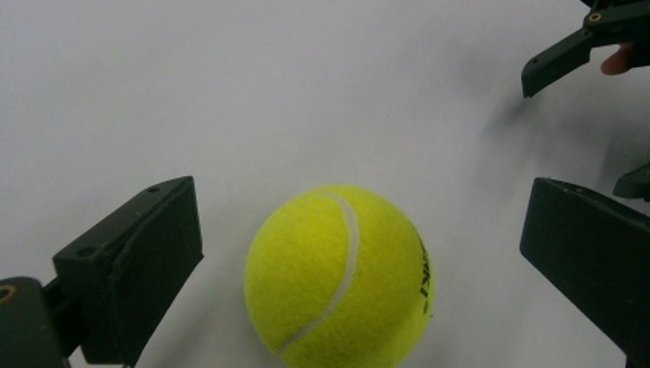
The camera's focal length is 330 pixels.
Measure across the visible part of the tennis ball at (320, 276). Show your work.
True span: about 5.8 cm
Endpoints: (246, 276), (431, 276)
Apparent span = 431 - 246 = 185 px
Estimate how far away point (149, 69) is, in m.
0.17
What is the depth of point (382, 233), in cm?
9.9
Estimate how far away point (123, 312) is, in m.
0.06
